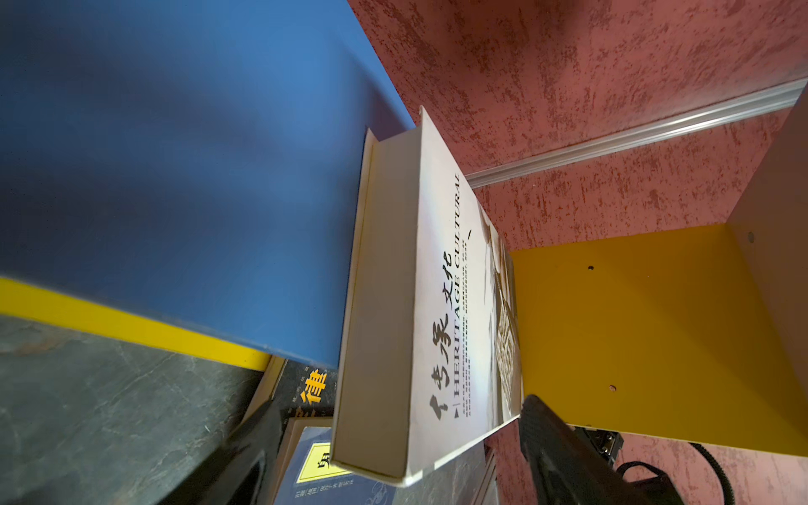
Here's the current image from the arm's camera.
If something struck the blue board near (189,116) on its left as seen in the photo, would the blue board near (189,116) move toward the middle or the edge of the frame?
the middle
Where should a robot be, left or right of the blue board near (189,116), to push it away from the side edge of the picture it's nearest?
left
